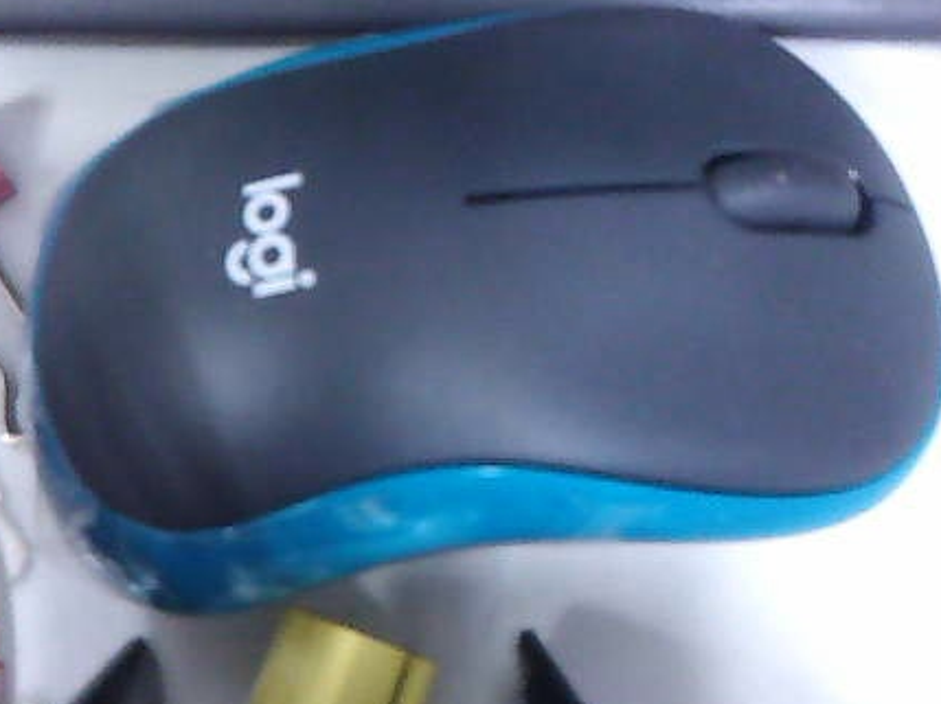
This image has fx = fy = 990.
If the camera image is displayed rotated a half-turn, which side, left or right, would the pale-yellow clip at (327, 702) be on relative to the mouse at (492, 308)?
right
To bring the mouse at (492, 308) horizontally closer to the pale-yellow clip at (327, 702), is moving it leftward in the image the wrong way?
no
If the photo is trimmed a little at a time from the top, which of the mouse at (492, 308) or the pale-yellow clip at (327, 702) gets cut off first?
the mouse
